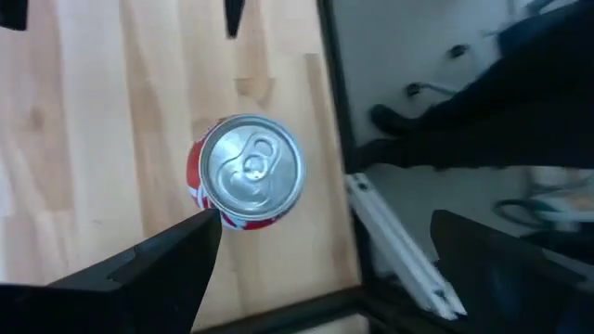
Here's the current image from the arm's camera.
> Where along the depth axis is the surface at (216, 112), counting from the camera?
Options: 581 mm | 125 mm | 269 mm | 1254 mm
269 mm
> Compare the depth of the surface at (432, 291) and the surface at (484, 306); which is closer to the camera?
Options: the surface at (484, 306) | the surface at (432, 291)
the surface at (484, 306)
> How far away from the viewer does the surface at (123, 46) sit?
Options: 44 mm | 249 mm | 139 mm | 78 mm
249 mm
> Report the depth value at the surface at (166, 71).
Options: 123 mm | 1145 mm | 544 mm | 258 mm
258 mm
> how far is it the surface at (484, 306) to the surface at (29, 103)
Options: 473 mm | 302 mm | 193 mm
302 mm
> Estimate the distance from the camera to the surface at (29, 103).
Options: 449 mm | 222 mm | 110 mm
222 mm
